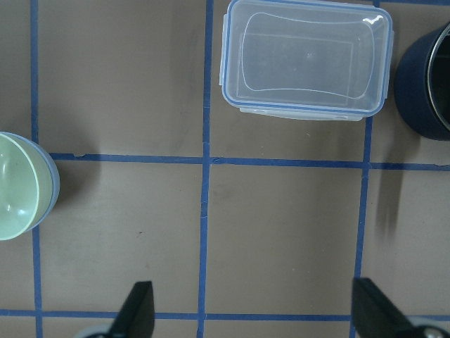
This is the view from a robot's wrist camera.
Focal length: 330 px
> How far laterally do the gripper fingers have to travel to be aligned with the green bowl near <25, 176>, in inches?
Best guess: 12 in left.
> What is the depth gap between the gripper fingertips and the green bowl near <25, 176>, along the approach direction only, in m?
0.30 m from the fingertips.
